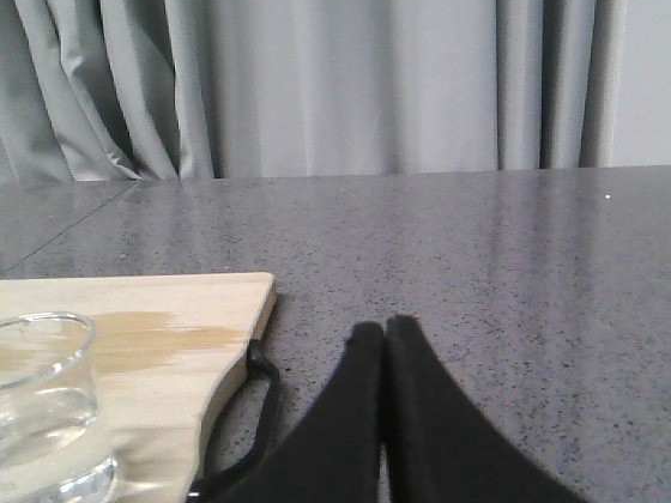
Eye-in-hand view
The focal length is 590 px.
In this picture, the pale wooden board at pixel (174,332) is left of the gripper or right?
Left.

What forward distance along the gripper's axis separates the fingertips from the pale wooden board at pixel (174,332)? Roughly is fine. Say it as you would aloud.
Eighteen centimetres.

